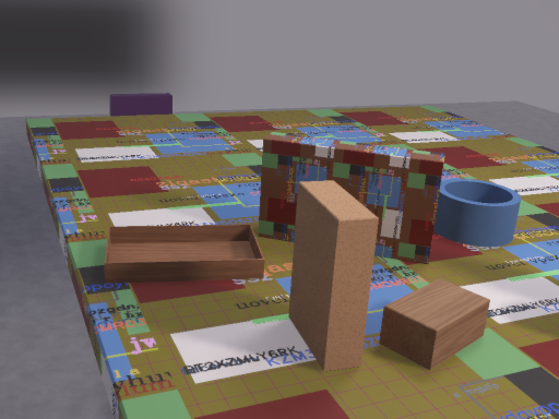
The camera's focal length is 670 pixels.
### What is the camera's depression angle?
21 degrees

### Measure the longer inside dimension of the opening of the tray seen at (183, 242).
14.2 cm

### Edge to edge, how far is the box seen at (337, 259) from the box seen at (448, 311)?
2.8 cm

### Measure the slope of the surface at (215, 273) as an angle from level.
90 degrees

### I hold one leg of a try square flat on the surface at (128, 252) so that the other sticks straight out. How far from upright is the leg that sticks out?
0 degrees

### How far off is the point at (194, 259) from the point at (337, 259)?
23.3 cm

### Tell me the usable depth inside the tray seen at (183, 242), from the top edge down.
1.8 cm

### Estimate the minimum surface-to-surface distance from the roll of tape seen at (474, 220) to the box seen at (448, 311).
17.6 cm

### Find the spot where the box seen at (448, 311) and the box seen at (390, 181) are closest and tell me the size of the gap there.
10.3 cm

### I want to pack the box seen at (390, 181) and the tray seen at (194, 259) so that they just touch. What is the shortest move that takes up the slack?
1.7 cm

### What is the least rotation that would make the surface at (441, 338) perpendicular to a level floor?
0 degrees

